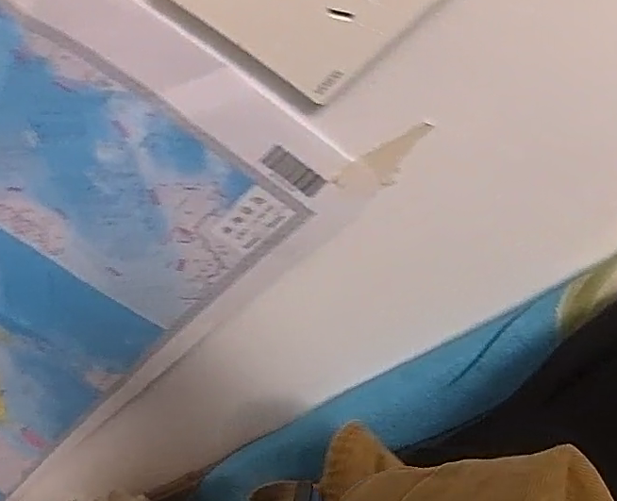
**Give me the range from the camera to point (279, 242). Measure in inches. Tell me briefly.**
Roughly 11.0 inches.

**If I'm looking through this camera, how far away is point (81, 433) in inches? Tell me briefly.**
I'd estimate 18.1 inches.

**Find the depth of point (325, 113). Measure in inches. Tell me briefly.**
Depth: 9.0 inches.

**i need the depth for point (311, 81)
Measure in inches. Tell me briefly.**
Point (311, 81) sits about 8.6 inches away.

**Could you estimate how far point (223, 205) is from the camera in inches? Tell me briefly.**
Roughly 10.6 inches from the viewpoint.

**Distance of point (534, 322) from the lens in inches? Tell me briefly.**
Roughly 10.4 inches.

